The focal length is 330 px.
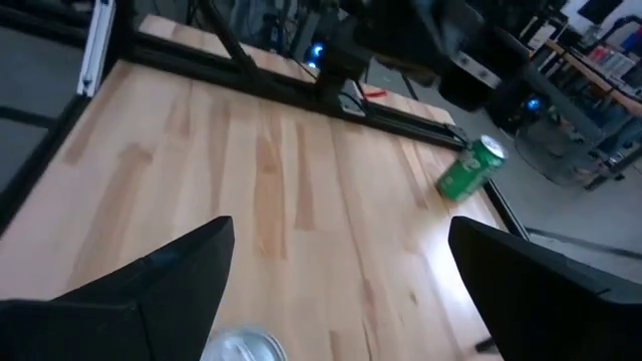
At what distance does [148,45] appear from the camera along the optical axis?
0.548 metres

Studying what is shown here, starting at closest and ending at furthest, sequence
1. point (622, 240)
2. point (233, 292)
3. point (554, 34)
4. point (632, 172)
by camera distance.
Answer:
point (233, 292), point (622, 240), point (554, 34), point (632, 172)

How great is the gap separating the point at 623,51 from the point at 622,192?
144.1cm

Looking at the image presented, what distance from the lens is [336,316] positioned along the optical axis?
365 millimetres

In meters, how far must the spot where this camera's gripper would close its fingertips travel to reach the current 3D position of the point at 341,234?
0.347

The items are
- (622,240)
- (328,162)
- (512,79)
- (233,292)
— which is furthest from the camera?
(622,240)

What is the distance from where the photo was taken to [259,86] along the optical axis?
1.930ft

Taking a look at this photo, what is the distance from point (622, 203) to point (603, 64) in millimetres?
1360

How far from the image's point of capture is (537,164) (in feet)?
9.769

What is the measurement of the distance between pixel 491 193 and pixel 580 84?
3249mm

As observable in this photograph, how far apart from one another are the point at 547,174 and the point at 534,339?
3471 millimetres

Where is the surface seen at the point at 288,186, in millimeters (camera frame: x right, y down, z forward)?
(-45, 13, 474)

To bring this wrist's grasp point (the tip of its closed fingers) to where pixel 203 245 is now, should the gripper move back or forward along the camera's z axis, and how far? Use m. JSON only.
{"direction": "back", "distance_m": 0.027}

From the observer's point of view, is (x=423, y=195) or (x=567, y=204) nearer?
(x=423, y=195)

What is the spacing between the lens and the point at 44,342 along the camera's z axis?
0.041m

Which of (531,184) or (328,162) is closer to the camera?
(328,162)

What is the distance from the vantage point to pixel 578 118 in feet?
8.950

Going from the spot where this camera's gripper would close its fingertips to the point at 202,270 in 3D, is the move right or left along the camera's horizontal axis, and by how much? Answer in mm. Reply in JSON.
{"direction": "left", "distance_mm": 40}

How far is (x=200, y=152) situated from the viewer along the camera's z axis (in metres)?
0.450

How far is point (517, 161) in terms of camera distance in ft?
9.371

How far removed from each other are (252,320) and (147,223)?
0.154m

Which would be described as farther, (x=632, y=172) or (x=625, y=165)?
(x=632, y=172)

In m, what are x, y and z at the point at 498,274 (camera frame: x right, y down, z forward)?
(0.046, 0.025, 0.083)

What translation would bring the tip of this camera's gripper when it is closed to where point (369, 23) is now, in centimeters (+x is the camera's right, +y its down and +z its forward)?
(2.4, -12.4, 11.4)

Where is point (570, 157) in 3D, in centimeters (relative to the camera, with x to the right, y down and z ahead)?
(230.0, -17.4, 295.8)

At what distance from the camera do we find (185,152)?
43.9cm

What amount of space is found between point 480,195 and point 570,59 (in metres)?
3.202
